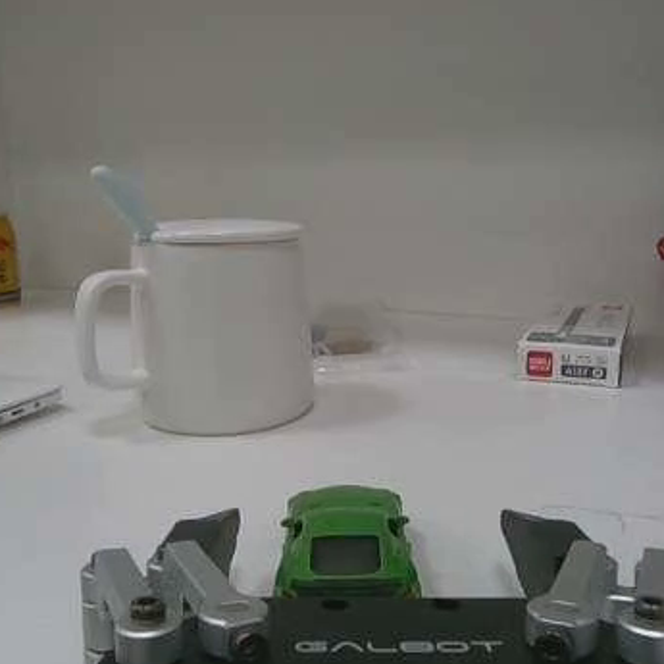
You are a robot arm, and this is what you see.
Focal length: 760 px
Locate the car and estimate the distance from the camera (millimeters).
(347,541), 205 mm
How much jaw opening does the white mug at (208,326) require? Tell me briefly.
The white mug at (208,326) is roughly 108 mm across.
